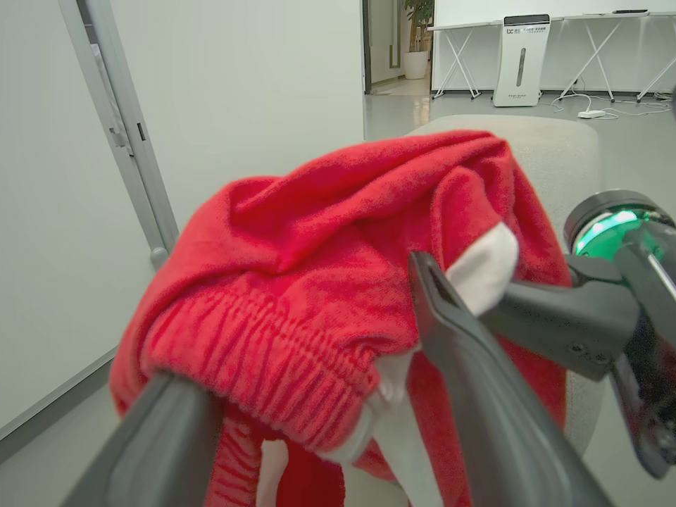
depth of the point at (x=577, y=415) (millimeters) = 338
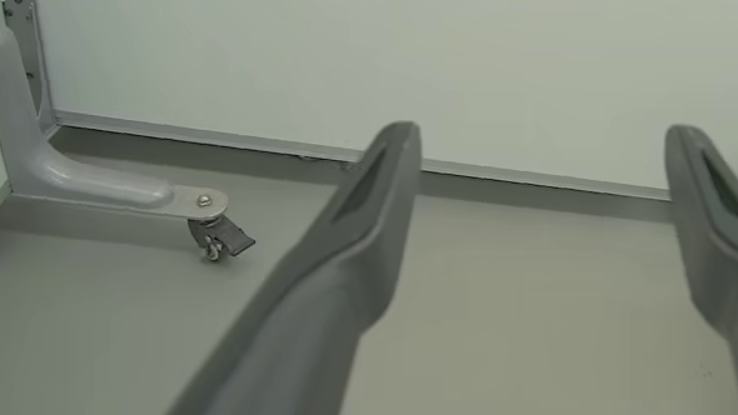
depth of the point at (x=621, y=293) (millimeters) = 793
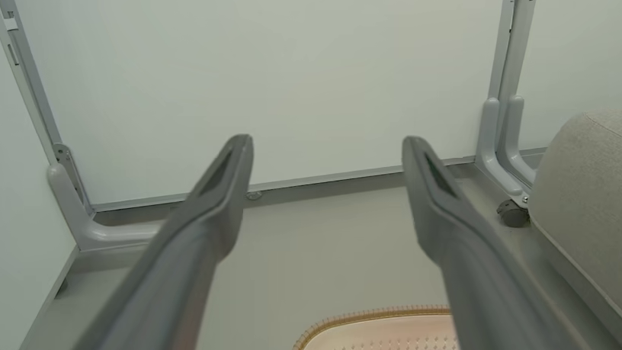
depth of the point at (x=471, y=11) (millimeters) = 761
